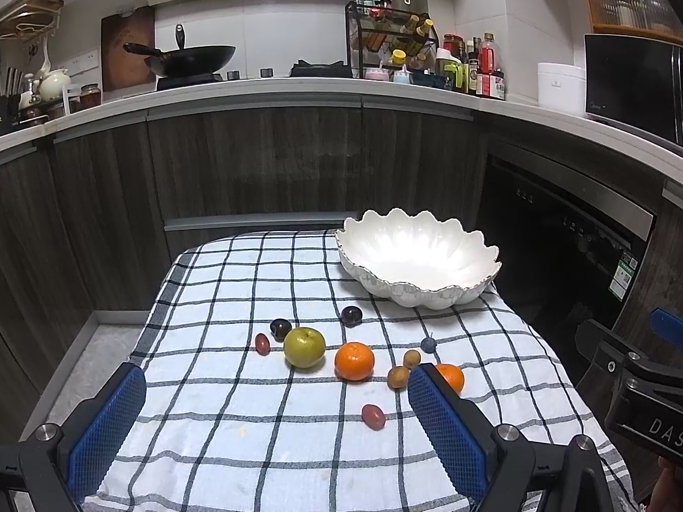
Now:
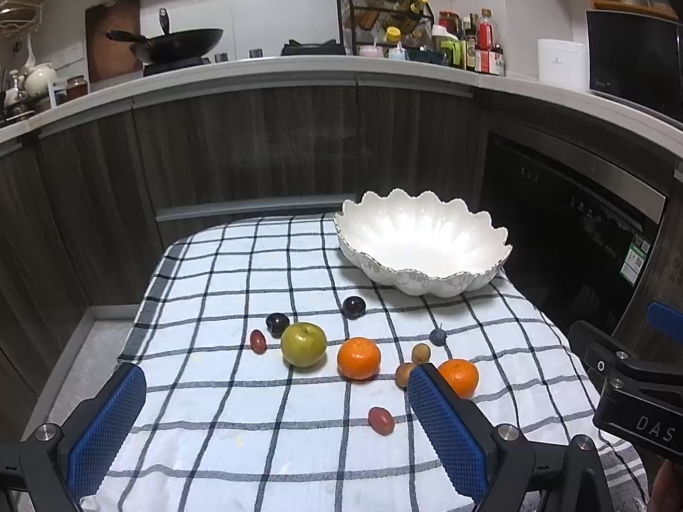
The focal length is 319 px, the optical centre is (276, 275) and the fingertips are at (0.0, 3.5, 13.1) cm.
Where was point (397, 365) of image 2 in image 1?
[389, 368]
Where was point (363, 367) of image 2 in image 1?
[358, 368]
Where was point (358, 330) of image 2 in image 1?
[355, 336]
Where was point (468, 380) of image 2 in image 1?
[454, 383]
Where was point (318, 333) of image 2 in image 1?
[319, 337]
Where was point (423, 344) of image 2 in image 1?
[414, 351]
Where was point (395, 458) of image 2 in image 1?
[385, 451]
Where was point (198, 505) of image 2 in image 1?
[203, 488]
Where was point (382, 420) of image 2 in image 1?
[374, 416]
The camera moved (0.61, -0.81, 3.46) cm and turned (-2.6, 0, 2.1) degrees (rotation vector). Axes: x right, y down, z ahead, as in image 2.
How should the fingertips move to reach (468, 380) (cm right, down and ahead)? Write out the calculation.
Match in image 1: (454, 383)
Lens distortion: too large to triangulate
Depth ≈ 25.2 cm
Right of the camera ≈ 18.3 cm
Down from the camera ≈ 10.0 cm
Offset = (right, down, depth) - fingertips = (18.3, 10.0, 25.2) - (0.0, 3.5, 13.1) = (18.3, 6.5, 12.1) cm
Would the fingertips close on that exact spot? no
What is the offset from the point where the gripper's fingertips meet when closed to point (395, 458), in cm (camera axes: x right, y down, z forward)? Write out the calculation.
Match in image 1: (385, 451)
Lens distortion: too large to triangulate
Depth ≈ 22.9 cm
Right of the camera ≈ 10.3 cm
Down from the camera ≈ 15.9 cm
Offset = (right, down, depth) - fingertips = (10.3, 15.9, 22.9) - (0.0, 3.5, 13.1) = (10.3, 12.4, 9.8) cm
Would the fingertips close on that exact spot? no
